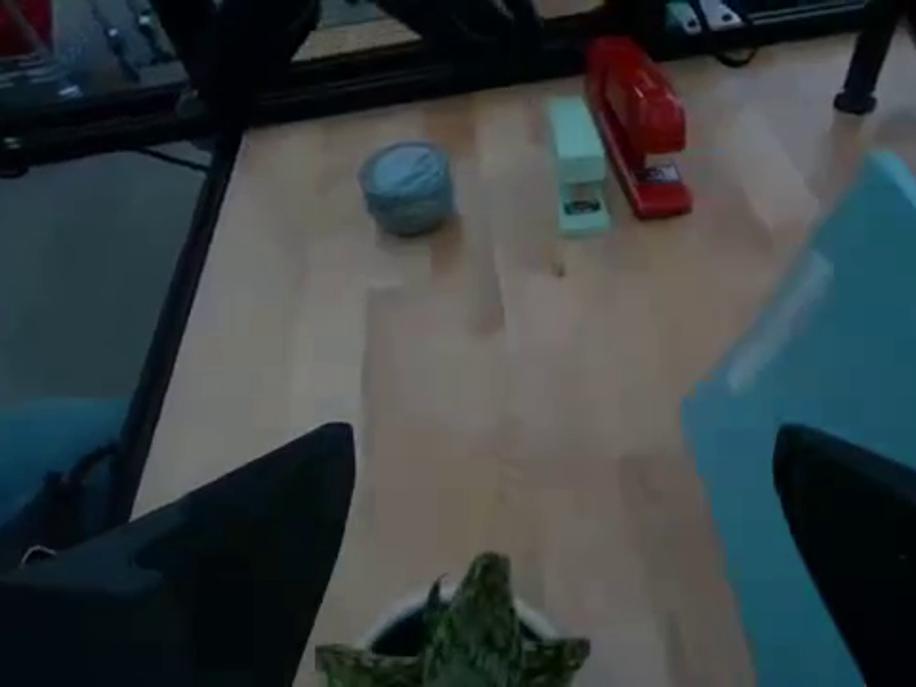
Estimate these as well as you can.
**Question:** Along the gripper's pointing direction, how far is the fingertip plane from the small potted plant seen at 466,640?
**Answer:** 3.1 cm more.

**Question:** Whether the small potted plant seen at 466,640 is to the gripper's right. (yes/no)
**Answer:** no

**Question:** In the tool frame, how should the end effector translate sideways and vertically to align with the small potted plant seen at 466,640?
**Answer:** Move the gripper 2.0 cm to the left and 7.6 cm down.

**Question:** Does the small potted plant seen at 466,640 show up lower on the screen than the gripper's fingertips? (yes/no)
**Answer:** Yes.

